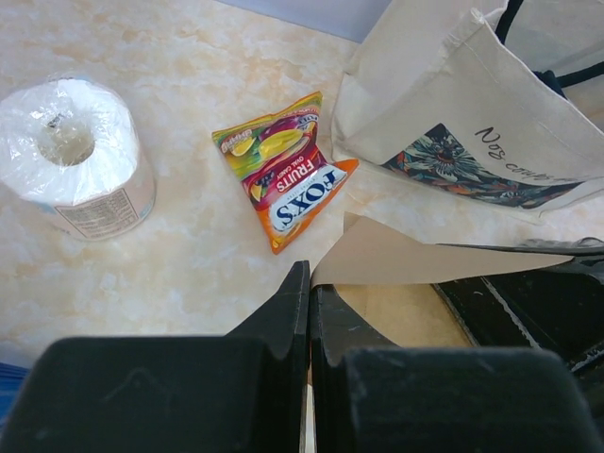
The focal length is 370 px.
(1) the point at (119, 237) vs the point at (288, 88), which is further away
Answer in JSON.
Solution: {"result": "point at (288, 88)"}
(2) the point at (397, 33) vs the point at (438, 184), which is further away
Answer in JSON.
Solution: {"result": "point at (438, 184)"}
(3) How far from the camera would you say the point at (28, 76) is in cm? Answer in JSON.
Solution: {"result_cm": 39}
